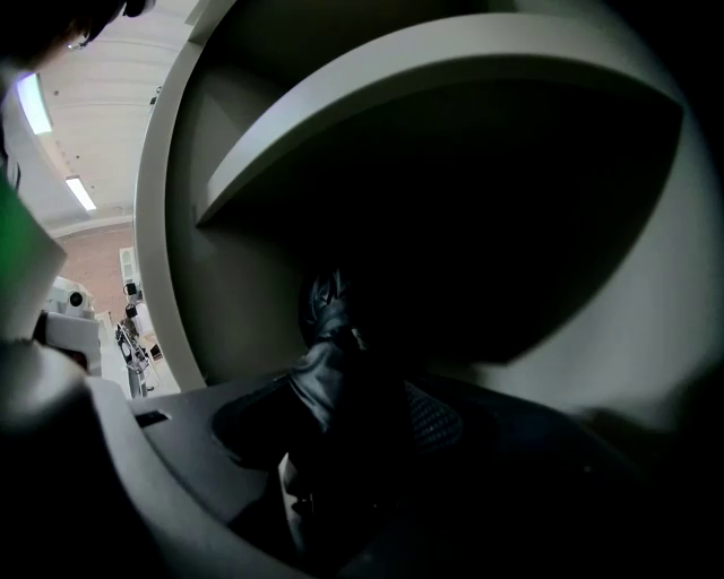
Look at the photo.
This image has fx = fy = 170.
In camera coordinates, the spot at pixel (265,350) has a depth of 7.3 inches.
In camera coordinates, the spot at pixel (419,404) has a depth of 2.8 inches.
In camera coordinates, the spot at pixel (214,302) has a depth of 5.2 inches.
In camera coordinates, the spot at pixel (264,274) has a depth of 7.3 inches.
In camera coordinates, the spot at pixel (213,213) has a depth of 4.2 inches.
